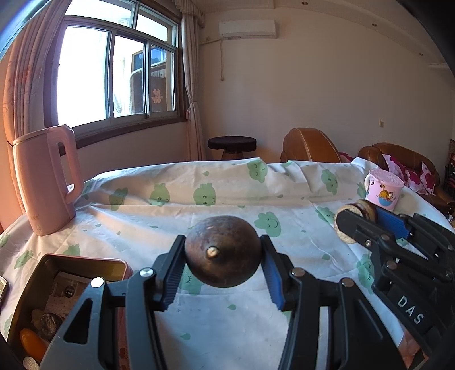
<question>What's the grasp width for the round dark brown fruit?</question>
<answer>4.6 centimeters</answer>
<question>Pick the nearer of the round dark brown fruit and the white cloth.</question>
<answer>the round dark brown fruit</answer>
